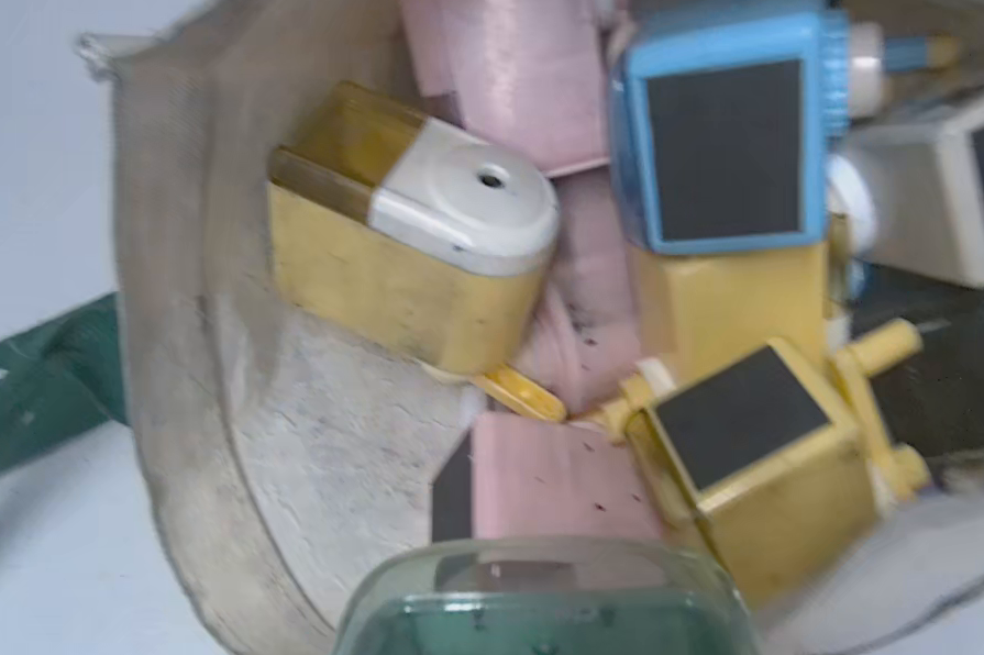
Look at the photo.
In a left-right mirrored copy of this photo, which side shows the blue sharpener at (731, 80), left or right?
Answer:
Left
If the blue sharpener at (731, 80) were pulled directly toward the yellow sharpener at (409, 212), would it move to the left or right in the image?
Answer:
Left
